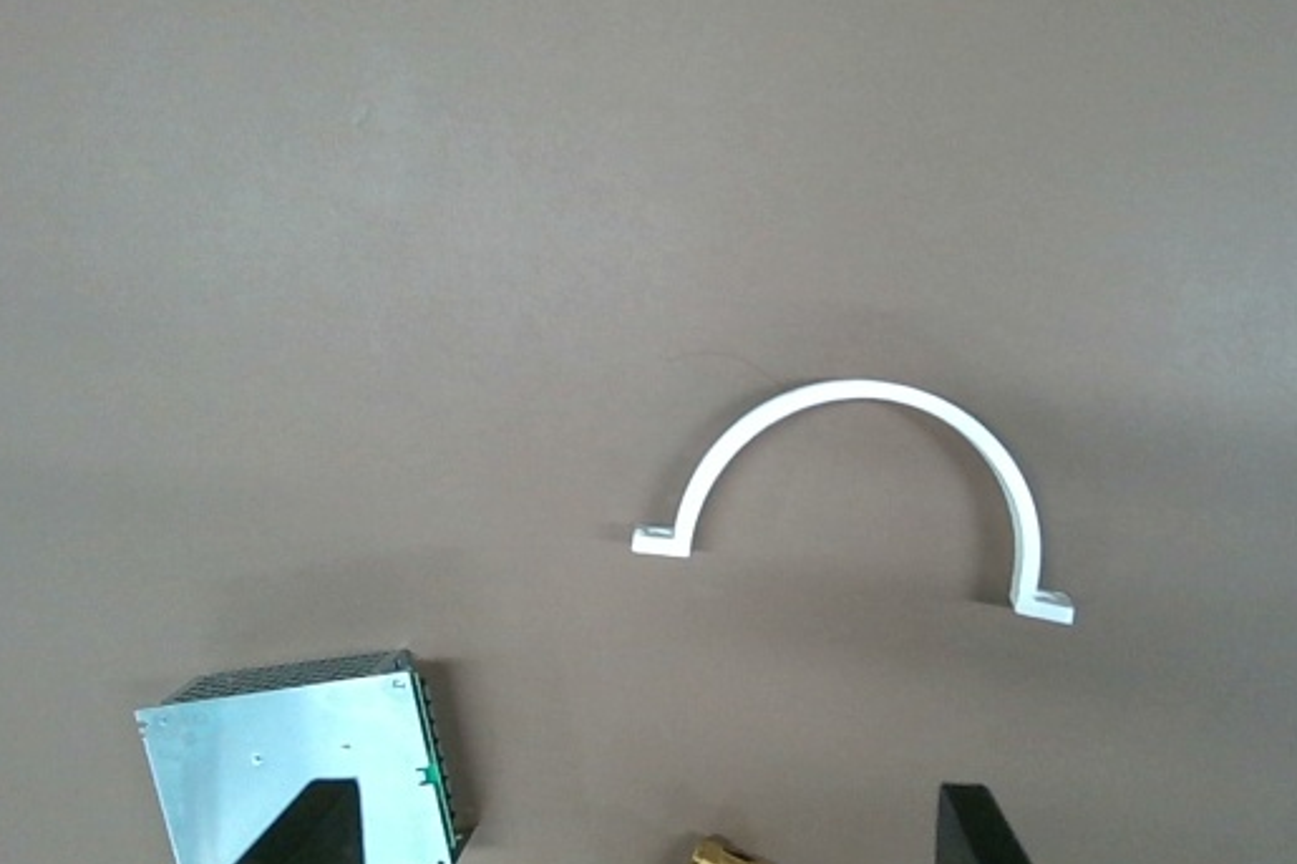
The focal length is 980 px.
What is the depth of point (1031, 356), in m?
0.437
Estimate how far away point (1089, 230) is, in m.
0.428
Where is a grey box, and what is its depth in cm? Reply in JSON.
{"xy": [240, 739], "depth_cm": 43.5}
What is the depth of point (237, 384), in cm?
45.0
